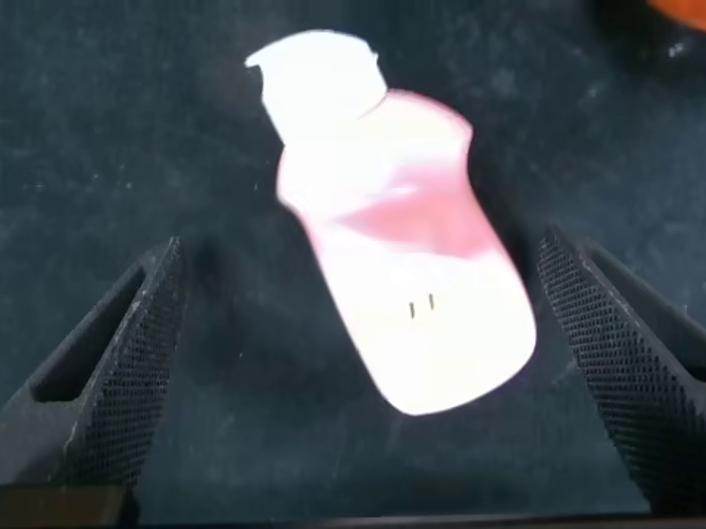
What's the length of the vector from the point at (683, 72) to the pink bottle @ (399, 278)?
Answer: The distance is about 10.7 cm.
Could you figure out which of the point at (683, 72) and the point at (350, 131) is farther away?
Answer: That would be the point at (683, 72).
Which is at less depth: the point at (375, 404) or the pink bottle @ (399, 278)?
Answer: The pink bottle @ (399, 278) is closest.
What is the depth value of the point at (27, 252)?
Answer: The depth is 13.1 cm.
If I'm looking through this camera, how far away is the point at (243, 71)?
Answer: Looks like 12.2 cm.
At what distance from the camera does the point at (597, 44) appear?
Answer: The depth is 13.7 cm.
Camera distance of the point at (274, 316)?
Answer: The point at (274, 316) sits about 15.8 cm away.
